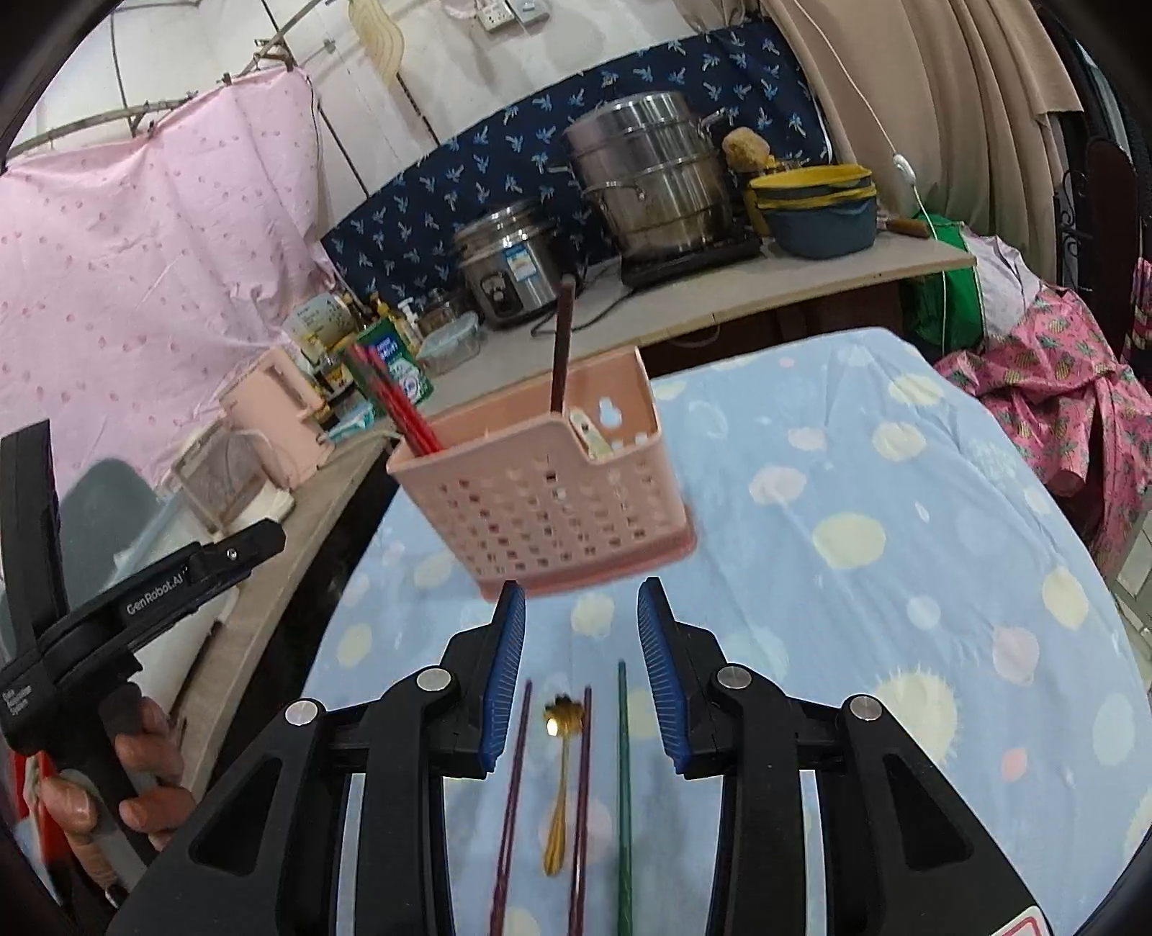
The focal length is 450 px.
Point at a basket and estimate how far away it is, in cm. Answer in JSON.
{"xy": [513, 492], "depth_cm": 28.9}
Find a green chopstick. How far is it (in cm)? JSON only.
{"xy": [621, 752], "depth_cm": 22.8}
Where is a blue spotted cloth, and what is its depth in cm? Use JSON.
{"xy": [389, 248], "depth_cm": 110.6}
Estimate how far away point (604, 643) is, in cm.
29.3
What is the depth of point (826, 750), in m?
0.061
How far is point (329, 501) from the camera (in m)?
0.595
